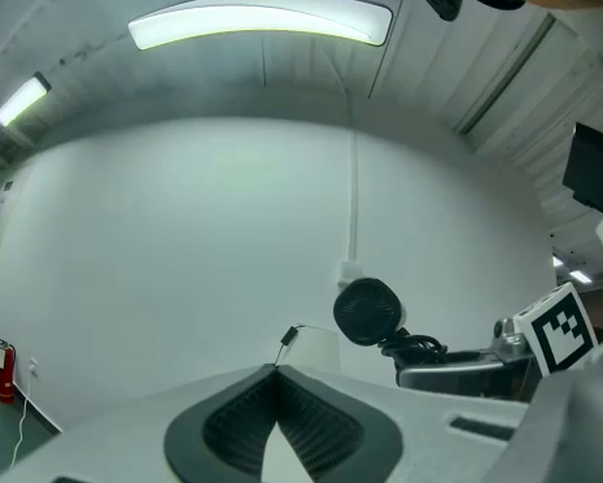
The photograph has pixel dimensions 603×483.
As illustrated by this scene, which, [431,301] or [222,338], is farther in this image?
[431,301]

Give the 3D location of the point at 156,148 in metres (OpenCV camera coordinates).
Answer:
(-0.835, -0.589, 0.950)

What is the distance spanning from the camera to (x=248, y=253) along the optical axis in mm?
768

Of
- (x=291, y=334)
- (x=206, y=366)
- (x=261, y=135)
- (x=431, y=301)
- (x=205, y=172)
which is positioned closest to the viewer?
(x=291, y=334)

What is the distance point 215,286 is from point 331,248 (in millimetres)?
491

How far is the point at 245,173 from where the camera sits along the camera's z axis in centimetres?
91.5

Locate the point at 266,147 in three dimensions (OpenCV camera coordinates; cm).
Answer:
(-17.2, -49.7, 98.8)

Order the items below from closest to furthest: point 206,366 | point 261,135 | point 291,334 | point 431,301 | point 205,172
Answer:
point 291,334 → point 206,366 → point 431,301 → point 205,172 → point 261,135

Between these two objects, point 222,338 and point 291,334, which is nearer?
point 291,334

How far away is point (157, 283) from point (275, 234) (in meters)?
0.548

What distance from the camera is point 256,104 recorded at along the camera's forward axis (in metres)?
1.129

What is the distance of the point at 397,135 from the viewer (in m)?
1.144

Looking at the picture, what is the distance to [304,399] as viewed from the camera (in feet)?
0.240

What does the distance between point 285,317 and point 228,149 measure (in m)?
0.882

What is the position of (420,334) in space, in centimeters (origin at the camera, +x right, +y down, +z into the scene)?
(52.7, 37.9, 73.1)

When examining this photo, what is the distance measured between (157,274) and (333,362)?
77.0 centimetres

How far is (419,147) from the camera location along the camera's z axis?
44.68 inches

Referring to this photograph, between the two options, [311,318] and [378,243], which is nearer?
[311,318]

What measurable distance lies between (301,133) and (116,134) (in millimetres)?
1335

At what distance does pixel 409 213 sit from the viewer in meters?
0.927

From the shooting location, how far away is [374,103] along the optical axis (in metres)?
1.255

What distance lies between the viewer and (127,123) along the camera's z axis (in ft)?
3.412

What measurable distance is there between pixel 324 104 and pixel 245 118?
0.511 metres
